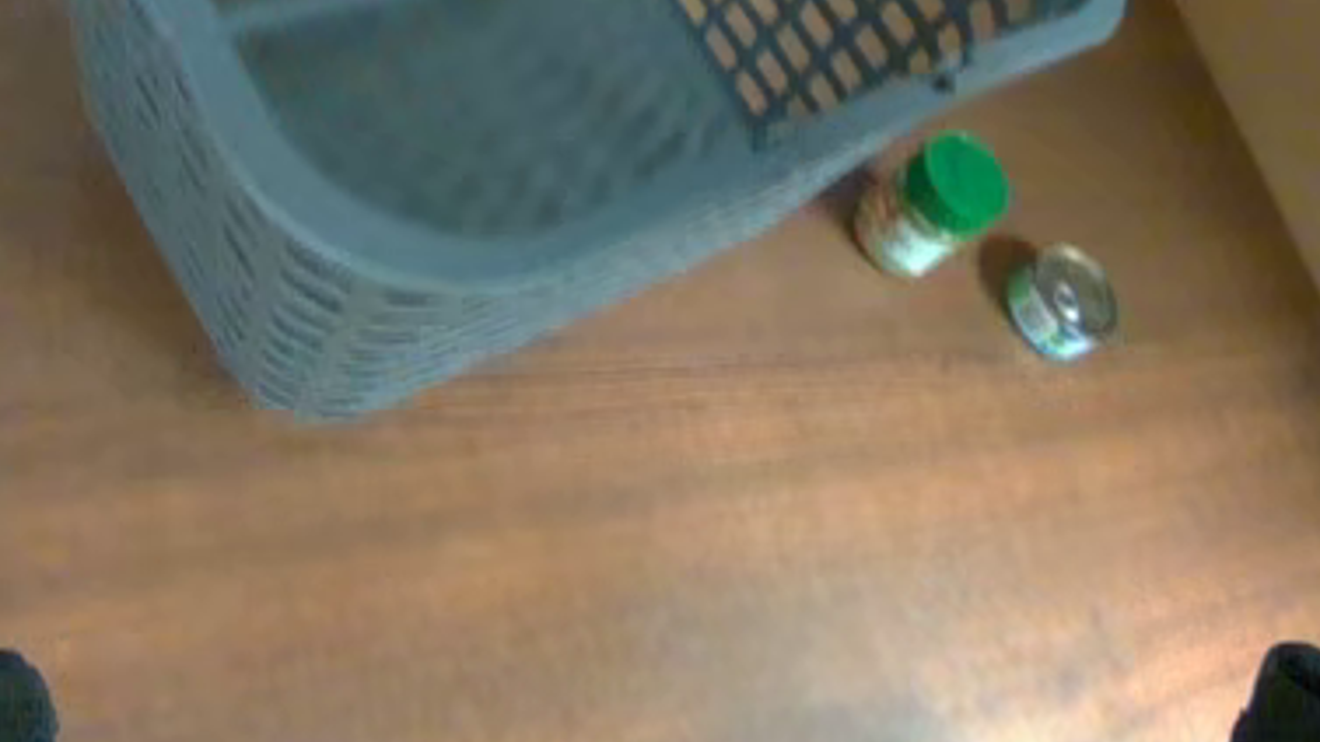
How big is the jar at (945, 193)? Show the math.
Actual span ≈ 10.4 cm
Endpoints: (868, 256), (994, 155)
Apparent span = √((994 - 868)² + (256 - 155)²) = 161 px
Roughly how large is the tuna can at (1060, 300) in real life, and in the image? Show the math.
Actual span ≈ 7.3 cm
Endpoints: (1034, 261), (1093, 348)
Apparent span = √((1093 - 1034)² + (348 - 261)²) = 105 px
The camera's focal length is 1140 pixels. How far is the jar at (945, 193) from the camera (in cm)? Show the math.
Distance from the camera = focal length · actual span / apparent span = 1140 · 10.4 / 161 = 73.6 cm
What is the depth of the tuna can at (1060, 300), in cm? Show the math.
Distance from the camera = focal length · actual span / apparent span = 1140 · 7.3 / 105 = 79.3 cm
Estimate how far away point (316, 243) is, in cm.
29.1
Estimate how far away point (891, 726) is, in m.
0.63
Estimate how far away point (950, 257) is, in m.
0.81
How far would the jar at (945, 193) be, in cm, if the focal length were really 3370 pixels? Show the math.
Distance from the camera = focal length · actual span / apparent span = 3370 · 10.4 / 161 = 217.7 cm
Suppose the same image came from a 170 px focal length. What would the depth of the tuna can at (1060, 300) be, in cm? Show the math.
Distance from the camera = focal length · actual span / apparent span = 170 · 7.3 / 105 = 11.8 cm
